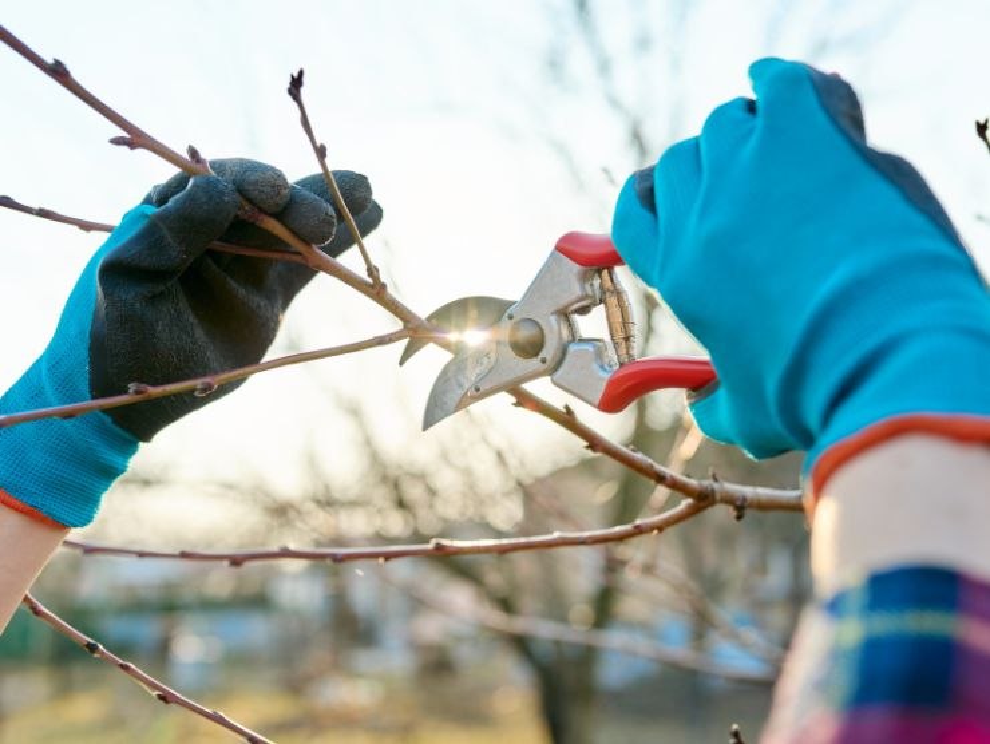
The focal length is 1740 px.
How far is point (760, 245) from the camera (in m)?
0.608
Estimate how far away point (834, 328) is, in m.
0.569
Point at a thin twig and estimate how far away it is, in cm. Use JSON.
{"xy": [420, 547], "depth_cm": 87.7}
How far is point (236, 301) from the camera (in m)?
0.882
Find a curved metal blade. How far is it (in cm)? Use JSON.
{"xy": [460, 319], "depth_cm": 87.3}
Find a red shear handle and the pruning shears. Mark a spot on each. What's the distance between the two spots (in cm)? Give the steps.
Red shear handle: at (653, 379), depth ≈ 79.3 cm
Pruning shears: at (554, 337), depth ≈ 83.3 cm
Offset in the image plane ≈ 4.8 cm
Depth offset = 83.3 - 79.3 = 4.0 cm
Distance = √(offset in the image plane² + depth offset²) = √(4.8² + 4.0²) = 6.2 cm
